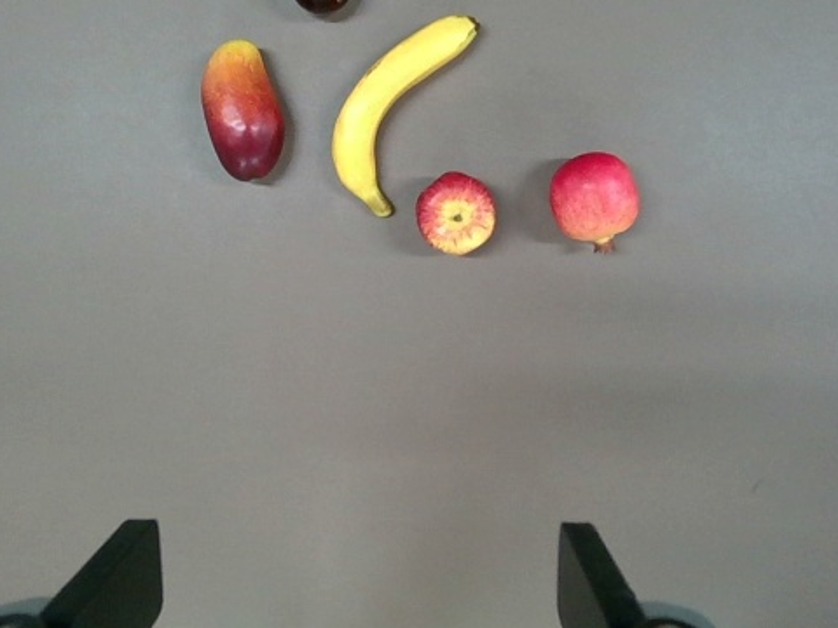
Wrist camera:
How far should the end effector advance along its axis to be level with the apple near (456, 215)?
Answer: Approx. 42.6 centimeters
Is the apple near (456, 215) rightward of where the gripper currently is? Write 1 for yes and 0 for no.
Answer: 1
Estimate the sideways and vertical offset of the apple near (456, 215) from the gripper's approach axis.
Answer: Right: 5.6 centimeters and up: 10.0 centimeters
